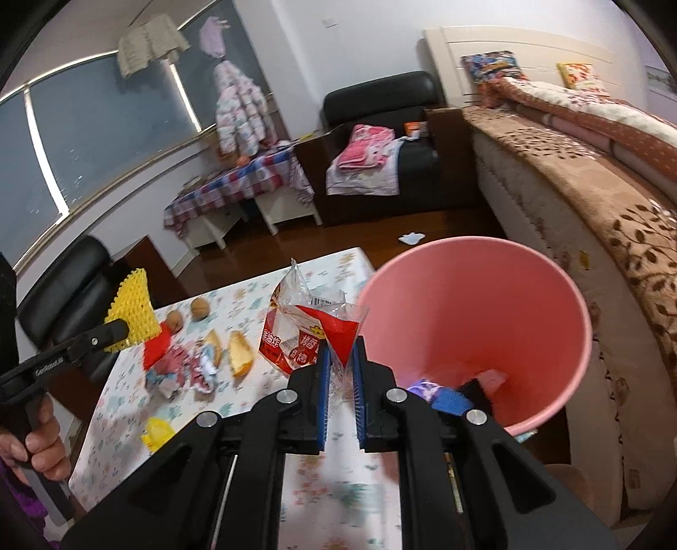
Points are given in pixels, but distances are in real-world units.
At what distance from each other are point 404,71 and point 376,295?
1.889 metres

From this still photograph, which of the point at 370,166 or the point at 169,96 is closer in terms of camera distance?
the point at 370,166

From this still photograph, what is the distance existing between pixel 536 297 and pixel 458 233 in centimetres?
97.8

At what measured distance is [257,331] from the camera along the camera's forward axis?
0.322 m

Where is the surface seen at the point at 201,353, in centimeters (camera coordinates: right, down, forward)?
(-15.9, 8.4, 26.0)

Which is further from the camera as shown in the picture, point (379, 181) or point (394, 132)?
point (394, 132)

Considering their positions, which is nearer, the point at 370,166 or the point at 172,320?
the point at 172,320

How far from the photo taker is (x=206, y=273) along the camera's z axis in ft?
5.721

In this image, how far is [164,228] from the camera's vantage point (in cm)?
178.2

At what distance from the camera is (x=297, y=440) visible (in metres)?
0.064

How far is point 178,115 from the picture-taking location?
1.767 m

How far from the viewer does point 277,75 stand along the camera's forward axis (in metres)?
1.466

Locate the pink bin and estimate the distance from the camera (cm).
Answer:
[478, 313], 30.1 cm

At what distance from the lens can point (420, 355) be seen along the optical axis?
0.346m

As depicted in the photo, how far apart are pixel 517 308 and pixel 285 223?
5.795 feet

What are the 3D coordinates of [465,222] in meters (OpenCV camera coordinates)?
(0.615, -0.276, 1.153)

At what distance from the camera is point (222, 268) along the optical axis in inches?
67.05

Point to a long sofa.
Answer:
[593,178]

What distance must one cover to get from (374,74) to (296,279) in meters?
1.954
